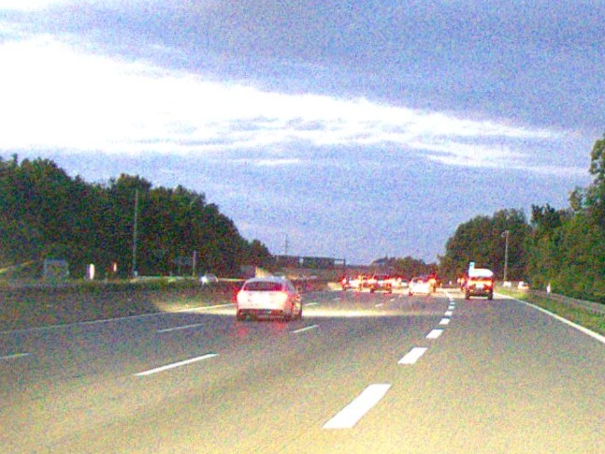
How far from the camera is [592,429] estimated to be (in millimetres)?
15426

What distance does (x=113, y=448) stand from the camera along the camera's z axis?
555 inches

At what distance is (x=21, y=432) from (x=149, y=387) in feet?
20.6

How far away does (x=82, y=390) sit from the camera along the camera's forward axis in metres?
21.0

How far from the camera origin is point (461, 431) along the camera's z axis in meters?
15.3

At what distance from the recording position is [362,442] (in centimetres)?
1447

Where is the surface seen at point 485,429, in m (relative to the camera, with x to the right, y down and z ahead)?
(1.86, 1.98, 15.38)

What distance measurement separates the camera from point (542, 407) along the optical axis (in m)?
18.0

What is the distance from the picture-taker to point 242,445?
1426cm

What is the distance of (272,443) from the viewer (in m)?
14.4

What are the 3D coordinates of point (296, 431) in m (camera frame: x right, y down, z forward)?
(-0.05, 1.96, 15.40)

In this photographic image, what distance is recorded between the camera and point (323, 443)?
46.9ft

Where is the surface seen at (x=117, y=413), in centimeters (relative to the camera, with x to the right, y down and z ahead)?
(-208, 202, 1771)
